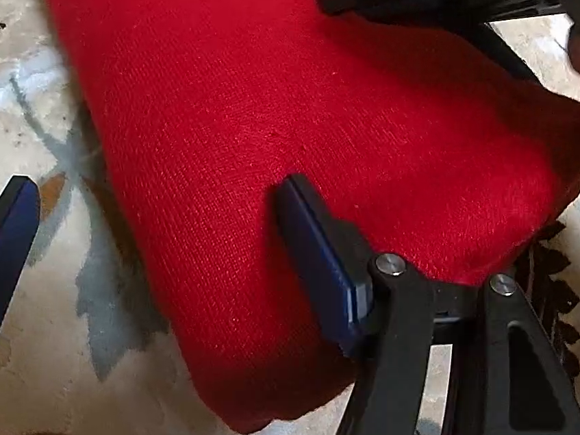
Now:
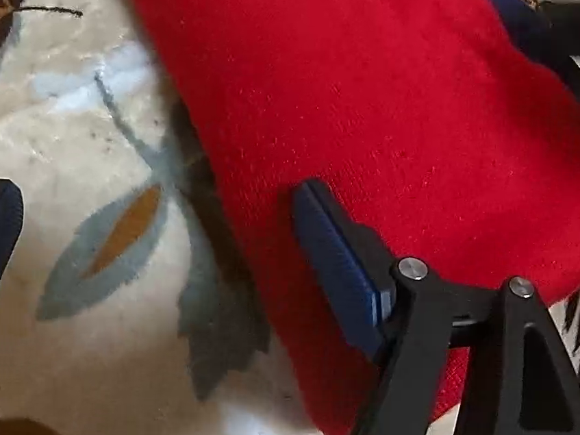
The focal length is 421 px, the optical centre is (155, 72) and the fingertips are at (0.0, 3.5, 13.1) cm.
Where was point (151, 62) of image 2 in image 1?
[63, 64]
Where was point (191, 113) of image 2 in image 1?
[92, 108]
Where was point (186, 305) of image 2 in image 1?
[84, 284]
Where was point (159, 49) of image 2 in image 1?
[71, 52]
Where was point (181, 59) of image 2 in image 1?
[89, 60]
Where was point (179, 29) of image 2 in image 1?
[88, 33]
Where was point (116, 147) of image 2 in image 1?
[26, 141]
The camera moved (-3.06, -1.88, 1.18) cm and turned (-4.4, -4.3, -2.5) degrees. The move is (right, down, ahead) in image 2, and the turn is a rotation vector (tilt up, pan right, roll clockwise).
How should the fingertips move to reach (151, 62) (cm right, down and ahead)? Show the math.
Same point in image 1: (63, 64)
Lens distortion: small
Without the rotation = (63, 64) rotated by (4.4, 4.3, 2.5) degrees = (96, 29)
Shift in x = 96 - 151 = -55 px
Pixels from centre = 96 - 155 = -59 px
Depth = (focal length * move right - pixels from centre * move ahead) / shift = (421 * (-3.06) - (-59) * 1.18) / (-55) = (-1288.26 - (-69.62)) / (-55) = -1218.64 / (-55) = 22.2 cm
Right of the camera = (x - centre x) * depth / focal length = (151 - 155) * 22.2 / 421 = -0.2 cm
Down from the camera = (y - centre y) * depth / focal length = (62 - 72) * 22.2 / 421 = -0.5 cm
Offset = (right, down, depth) - fingertips = (-0.2, -0.5, 22.2) - (0.0, 3.5, 13.1) = (-0.2, -4.0, 9.1) cm
Between the fingers? no
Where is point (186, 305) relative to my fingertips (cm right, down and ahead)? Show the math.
Same point in image 1: (84, 284)
Lens distortion: too large to triangulate
Depth by eye ~ 14.1 cm
Right of the camera ~ 1.2 cm
Down from the camera ~ 8.8 cm
Offset = (right, down, depth) - fingertips = (1.2, 8.8, 14.1) - (0.0, 3.5, 13.1) = (1.2, 5.3, 1.0) cm
Between the fingers? no
